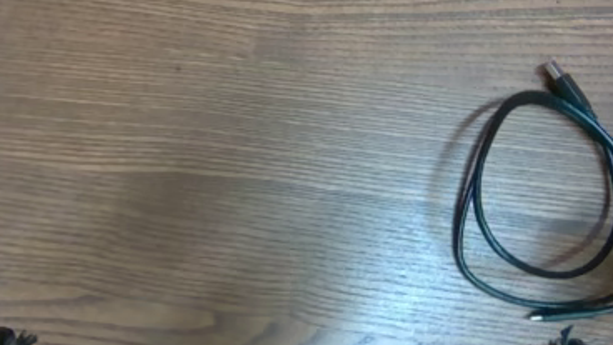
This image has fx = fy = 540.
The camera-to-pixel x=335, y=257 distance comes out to 0.357m.
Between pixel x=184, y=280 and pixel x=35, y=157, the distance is 0.134m.
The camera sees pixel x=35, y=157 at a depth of 0.366m.
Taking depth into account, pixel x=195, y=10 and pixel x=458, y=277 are 0.256m apart.
